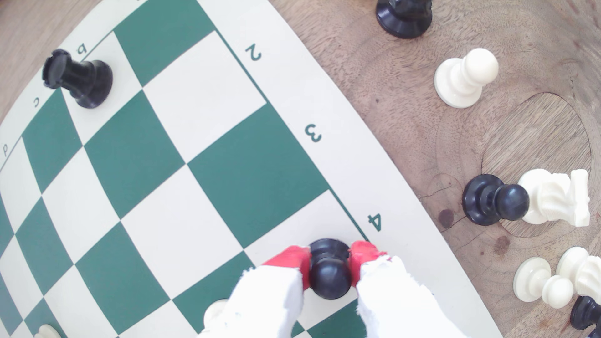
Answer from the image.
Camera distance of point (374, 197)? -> 0.130 m
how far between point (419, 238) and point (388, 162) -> 0.029 m
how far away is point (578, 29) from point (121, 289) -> 0.241 m
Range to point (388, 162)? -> 0.130 m
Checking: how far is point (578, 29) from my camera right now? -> 0.130 m
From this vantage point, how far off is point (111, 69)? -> 0.135 m
